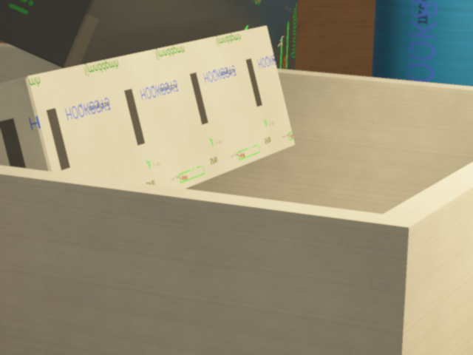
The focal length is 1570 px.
(1) Nearer to camera: the surface at (420, 252), or the surface at (368, 25)?
Solution: surface at (420, 252)
(2) Determine whether the surface at (397, 168) is positioned farther from the camera than the surface at (230, 306).
Solution: yep
(3) Is the surface at (332, 316) out past 1 m from the camera?
Solution: nope
